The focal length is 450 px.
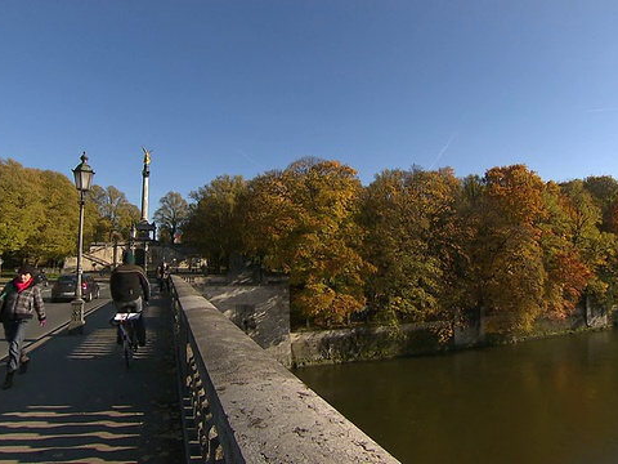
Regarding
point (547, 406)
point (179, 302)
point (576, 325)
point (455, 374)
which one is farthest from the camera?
point (576, 325)

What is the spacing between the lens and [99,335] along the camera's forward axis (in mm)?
9691

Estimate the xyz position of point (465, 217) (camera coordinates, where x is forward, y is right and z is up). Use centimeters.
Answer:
(2952, 1047, 99)

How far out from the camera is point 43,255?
5066 cm

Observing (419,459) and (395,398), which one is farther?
(395,398)

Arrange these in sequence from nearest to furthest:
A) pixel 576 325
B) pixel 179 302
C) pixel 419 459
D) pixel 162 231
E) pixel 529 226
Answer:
pixel 179 302
pixel 419 459
pixel 529 226
pixel 576 325
pixel 162 231

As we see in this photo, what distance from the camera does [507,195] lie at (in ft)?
103

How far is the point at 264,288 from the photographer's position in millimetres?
27561

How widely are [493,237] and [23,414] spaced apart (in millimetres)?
28199

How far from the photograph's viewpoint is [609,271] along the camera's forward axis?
35293 millimetres

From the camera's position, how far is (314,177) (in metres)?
28.6

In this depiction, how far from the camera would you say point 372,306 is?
1108 inches

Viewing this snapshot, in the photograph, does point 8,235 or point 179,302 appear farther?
point 8,235

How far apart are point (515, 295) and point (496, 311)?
375 centimetres

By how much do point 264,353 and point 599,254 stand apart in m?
38.3

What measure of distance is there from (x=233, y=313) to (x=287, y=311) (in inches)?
127

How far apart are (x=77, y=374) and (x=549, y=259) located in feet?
102

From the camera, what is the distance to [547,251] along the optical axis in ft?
99.6

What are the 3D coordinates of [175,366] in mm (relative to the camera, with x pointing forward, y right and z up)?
(6833, -1976, -2006)

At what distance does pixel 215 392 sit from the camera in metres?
2.33

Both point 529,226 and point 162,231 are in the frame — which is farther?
point 162,231

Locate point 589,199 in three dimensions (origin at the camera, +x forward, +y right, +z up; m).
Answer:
(36.99, 23.84, 2.79)

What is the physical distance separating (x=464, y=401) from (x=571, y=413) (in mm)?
4335
